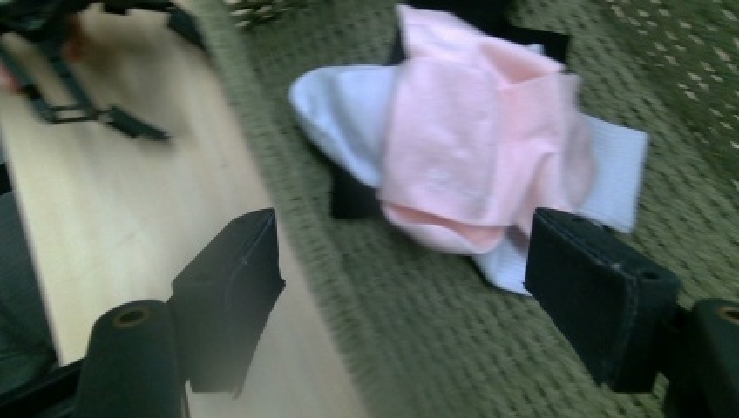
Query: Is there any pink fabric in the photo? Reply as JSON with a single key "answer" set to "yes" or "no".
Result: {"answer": "yes"}
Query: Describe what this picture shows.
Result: A pile of crumpled fabric items that look like socks lies on a textured woven cover beside a pale wooden surface, with two dark gripper jaws in the foreground.
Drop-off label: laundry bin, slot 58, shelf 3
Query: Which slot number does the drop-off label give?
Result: Slot 58
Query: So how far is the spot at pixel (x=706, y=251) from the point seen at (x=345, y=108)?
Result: Roughly 237 mm
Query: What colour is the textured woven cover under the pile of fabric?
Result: The woven cover is green.
